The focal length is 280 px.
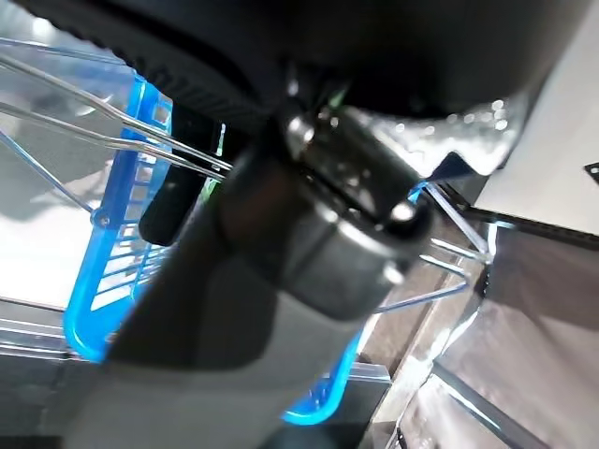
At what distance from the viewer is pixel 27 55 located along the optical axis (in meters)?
0.386

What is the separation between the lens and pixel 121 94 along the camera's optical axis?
1.476ft

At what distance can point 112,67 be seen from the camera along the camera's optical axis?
43.6 centimetres

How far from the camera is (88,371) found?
17.31 inches

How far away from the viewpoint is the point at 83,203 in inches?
18.68

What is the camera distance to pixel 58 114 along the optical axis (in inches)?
16.64

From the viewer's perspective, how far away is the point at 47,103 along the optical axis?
0.413 meters

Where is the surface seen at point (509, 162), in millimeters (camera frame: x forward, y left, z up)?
(712, -540, 198)

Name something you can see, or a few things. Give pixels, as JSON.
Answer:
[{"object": "blue basket", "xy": [102, 280]}]

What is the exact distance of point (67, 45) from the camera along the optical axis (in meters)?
0.402
